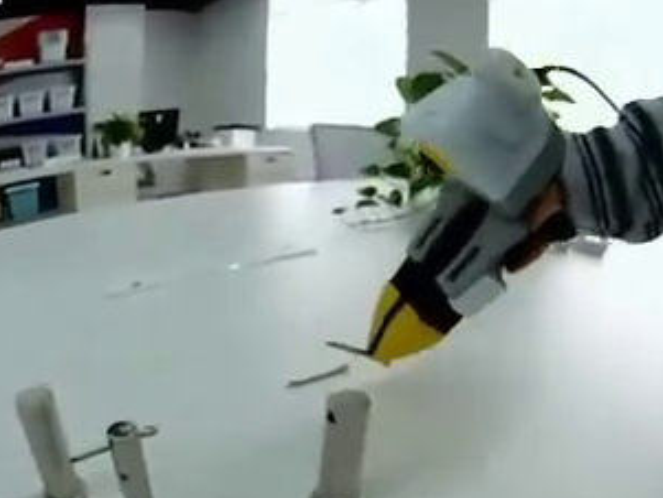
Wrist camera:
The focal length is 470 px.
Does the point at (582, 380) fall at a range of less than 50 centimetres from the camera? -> yes
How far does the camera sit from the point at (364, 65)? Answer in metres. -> 3.465 metres
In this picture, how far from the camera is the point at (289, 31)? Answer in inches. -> 160.6 inches
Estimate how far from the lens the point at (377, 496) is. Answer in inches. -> 8.5 inches
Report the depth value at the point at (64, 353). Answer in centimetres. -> 33.7 centimetres
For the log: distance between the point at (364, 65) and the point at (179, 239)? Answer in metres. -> 3.144 metres
